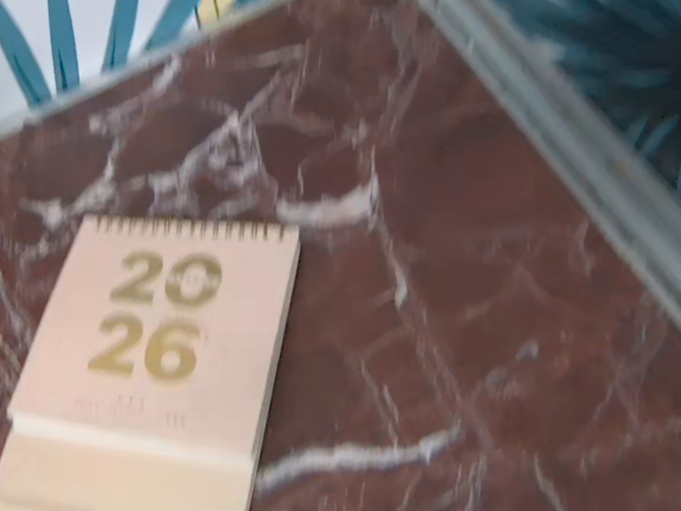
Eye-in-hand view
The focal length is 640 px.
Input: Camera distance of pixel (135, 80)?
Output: approximately 19.5 inches
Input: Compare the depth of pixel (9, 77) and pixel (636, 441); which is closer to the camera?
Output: pixel (636, 441)
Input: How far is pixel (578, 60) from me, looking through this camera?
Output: approximately 19.3 inches
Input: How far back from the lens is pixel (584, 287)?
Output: approximately 14.6 inches
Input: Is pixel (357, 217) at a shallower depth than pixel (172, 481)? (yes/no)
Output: no
